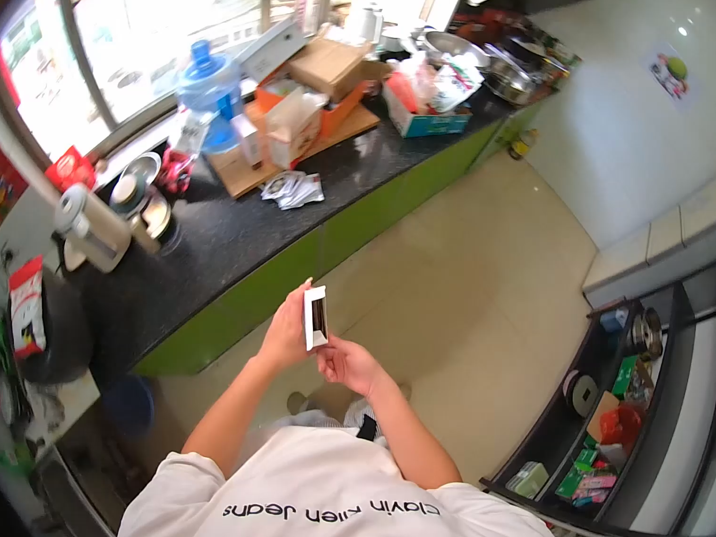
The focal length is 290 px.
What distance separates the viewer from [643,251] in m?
1.30

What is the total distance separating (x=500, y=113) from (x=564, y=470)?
6.220ft

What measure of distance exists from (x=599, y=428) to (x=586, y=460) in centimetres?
16.5

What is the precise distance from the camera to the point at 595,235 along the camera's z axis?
1849 mm

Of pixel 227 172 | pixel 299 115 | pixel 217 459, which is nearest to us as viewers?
pixel 217 459

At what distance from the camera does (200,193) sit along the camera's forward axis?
0.78 meters

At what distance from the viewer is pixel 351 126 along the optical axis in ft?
2.96

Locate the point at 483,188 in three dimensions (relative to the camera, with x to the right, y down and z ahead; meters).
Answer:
(0.908, -0.587, 1.927)

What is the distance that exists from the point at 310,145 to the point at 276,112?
6.69 inches

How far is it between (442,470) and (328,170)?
0.81 metres

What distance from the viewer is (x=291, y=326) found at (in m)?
0.45

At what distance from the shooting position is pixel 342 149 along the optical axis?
911 millimetres

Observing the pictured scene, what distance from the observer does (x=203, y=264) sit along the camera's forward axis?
68.9cm

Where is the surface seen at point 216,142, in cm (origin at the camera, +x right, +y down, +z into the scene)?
(-46.0, -39.6, 78.5)

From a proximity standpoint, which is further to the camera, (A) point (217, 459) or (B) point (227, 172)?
(B) point (227, 172)

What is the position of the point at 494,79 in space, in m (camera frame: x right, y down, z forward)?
(0.701, -1.004, 1.171)

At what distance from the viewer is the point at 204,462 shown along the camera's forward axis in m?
0.28

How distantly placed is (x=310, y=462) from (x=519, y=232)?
1.98 metres

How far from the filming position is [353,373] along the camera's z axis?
1.492 feet

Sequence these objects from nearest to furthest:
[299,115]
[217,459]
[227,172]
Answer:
[217,459], [299,115], [227,172]

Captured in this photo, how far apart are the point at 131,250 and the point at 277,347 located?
65.0 cm

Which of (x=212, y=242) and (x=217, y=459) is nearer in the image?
(x=217, y=459)
